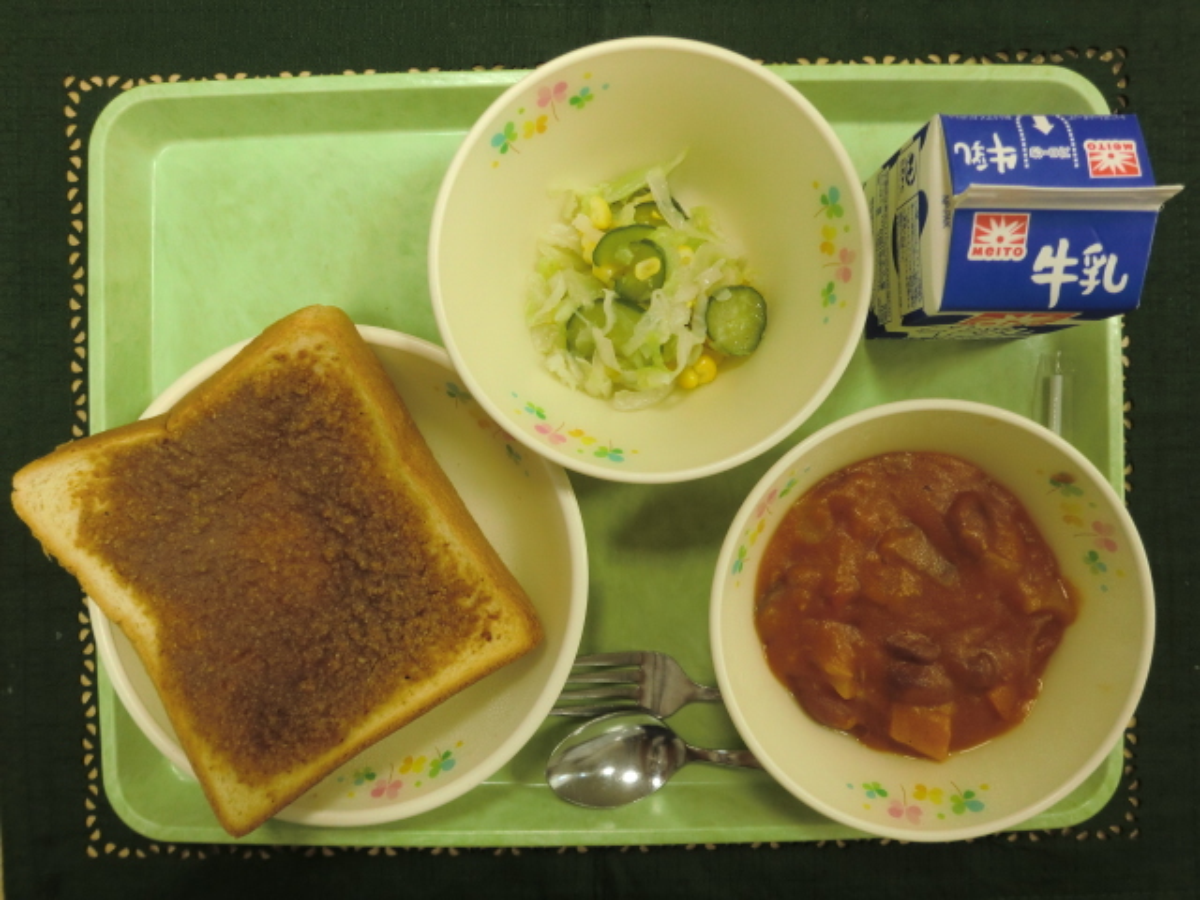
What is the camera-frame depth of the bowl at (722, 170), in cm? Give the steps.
Opposite edges: (428, 261), (873, 261)
Physical span parallel to the image plane ≈ 14.9 cm
Apparent span = 873 - 428 = 445 px
Focal length ≈ 900 px
Distance = focal length · physical span / apparent span = 900 · 14.9 / 445 = 30.1 cm
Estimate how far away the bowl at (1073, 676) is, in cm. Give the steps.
Opposite edges: (710, 618), (1155, 618)
Physical span parallel to the image plane ≈ 14.9 cm
Apparent span = 1155 - 710 = 445 px
Distance = focal length · physical span / apparent span = 900 · 14.9 / 445 = 30.1 cm
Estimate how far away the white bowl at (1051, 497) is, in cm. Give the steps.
Opposite edges: (710, 618), (1155, 618)
Physical span parallel to the image plane ≈ 14.9 cm
Apparent span = 1155 - 710 = 445 px
Distance = focal length · physical span / apparent span = 900 · 14.9 / 445 = 30.1 cm
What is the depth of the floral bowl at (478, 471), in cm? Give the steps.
Opposite edges: (515, 441), (188, 777)
Physical span parallel to the image plane ≈ 16.5 cm
Apparent span = √((515 - 188)² + (777 - 441)²) = 469 px
Distance = focal length · physical span / apparent span = 900 · 16.5 / 469 = 31.7 cm
